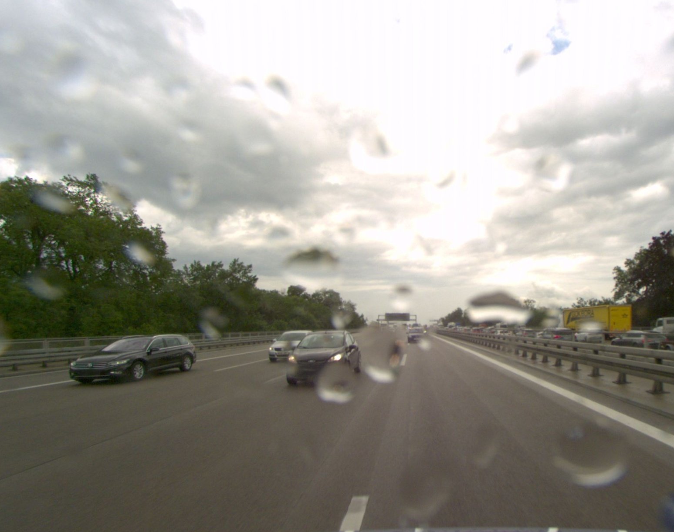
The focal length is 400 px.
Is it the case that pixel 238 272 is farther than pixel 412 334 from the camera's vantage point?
Yes

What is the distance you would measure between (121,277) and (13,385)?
26.2m

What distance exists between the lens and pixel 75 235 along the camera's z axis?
3570 cm

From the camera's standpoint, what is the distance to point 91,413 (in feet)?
29.9

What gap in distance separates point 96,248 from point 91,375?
84.6 ft

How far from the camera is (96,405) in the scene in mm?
10270

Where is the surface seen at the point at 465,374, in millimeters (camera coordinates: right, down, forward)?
(4091, 3426, 11660)

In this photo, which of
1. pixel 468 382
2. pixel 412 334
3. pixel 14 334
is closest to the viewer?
pixel 468 382

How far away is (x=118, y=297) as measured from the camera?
3933 cm

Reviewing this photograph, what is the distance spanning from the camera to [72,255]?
3838 centimetres

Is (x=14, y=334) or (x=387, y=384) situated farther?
(x=14, y=334)

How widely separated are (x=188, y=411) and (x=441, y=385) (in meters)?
5.91

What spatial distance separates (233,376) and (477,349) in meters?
14.3

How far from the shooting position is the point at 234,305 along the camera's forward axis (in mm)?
49144

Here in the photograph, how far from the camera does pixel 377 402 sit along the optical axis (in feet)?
27.5

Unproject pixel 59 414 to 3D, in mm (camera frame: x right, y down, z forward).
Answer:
(-5673, 3233, 9386)

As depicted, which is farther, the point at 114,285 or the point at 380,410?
the point at 114,285

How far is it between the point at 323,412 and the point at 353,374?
569cm

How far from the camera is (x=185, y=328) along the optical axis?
5356cm

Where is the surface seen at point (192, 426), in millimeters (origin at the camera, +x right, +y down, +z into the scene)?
(-2466, 2881, 7335)

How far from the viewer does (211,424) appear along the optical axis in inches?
291

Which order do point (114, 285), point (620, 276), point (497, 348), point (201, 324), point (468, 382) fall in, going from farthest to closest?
point (620, 276), point (201, 324), point (114, 285), point (497, 348), point (468, 382)

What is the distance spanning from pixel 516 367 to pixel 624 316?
35.7 metres
